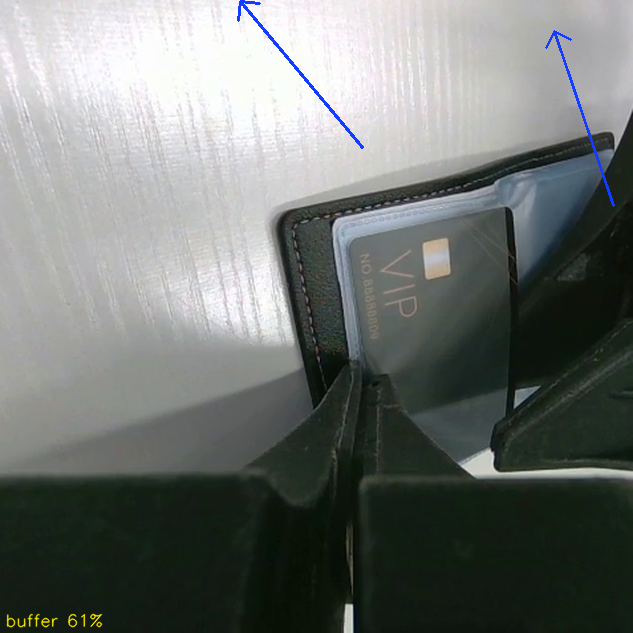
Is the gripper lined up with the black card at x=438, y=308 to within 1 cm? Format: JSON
{"answer": false}

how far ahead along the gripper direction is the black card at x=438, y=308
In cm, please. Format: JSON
{"answer_cm": 2.0}

